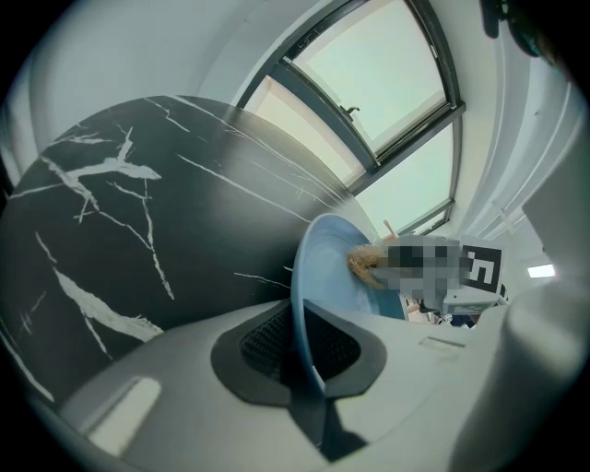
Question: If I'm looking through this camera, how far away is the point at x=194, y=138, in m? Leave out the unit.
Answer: 0.13

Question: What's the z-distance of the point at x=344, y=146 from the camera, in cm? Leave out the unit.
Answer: 75

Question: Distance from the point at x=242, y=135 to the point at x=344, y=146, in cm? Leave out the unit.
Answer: 76

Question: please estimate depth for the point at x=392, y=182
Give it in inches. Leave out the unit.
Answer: 40

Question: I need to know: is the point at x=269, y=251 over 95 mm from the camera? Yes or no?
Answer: Yes.

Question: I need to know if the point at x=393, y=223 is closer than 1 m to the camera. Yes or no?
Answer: No.

